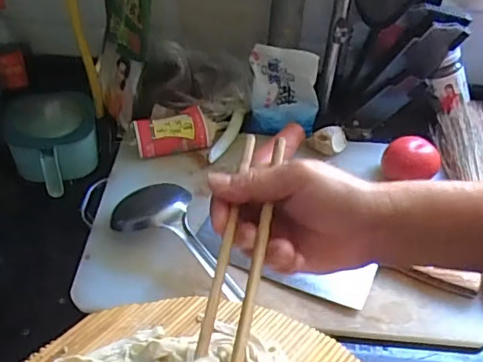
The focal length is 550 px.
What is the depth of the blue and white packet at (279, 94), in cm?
82.2
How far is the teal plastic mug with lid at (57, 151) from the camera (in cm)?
80.0
